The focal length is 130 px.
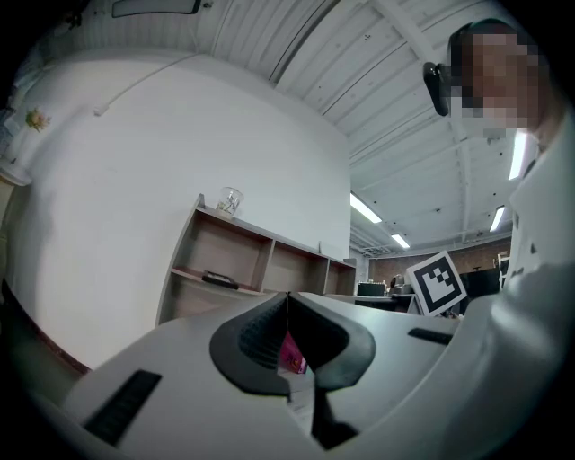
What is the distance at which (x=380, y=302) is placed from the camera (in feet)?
0.43

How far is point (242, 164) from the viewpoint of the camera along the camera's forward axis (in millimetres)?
658

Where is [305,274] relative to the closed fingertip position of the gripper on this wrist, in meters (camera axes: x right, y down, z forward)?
(0.089, 0.195, 0.603)

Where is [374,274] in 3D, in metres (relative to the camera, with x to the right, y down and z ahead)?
(3.590, 1.888, 4.891)

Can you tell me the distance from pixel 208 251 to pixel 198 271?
92 mm

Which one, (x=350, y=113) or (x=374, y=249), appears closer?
(x=350, y=113)

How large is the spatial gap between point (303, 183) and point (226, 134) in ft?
1.81

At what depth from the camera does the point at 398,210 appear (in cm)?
258.2

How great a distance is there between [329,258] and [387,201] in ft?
8.91

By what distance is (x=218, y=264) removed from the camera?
1.675ft

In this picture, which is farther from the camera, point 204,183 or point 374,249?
point 374,249

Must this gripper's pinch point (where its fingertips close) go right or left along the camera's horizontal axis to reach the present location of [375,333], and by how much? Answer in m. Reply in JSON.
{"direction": "right", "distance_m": 0.033}

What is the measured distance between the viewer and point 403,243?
3.18 m

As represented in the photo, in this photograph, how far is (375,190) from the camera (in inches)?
89.96

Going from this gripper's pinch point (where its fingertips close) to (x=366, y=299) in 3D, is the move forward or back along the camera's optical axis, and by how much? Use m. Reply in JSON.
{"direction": "forward", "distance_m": 0.033}

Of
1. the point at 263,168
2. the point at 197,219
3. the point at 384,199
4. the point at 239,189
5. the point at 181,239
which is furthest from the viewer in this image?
the point at 384,199

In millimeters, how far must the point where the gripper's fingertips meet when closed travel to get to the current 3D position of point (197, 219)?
516

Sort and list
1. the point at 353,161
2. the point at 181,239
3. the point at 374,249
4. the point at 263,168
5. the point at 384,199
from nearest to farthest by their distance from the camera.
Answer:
the point at 181,239
the point at 263,168
the point at 353,161
the point at 384,199
the point at 374,249

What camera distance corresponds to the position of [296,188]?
817mm

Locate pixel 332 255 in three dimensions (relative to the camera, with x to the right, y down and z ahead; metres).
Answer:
(0.289, 0.170, 0.826)

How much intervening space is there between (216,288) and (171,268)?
212 millimetres

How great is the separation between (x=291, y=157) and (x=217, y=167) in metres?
0.49

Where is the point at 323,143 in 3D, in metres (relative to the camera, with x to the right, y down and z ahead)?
(0.344, -0.803, 1.127)

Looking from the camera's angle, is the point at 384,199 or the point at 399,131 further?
the point at 384,199

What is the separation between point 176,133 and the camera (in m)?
0.50

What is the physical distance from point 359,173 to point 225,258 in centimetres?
234.5

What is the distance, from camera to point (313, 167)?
94.8 cm
